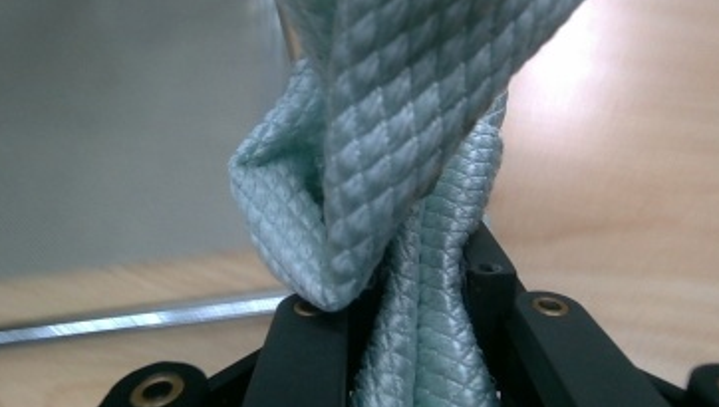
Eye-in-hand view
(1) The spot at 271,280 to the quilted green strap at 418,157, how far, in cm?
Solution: 11.3 cm
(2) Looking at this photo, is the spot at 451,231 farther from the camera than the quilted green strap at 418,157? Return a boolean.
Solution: true
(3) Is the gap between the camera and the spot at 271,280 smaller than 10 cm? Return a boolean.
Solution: false
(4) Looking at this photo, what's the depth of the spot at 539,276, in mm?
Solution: 157 mm
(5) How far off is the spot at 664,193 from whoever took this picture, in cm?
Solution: 17.5 cm
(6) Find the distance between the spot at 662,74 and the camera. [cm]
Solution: 21.8 cm
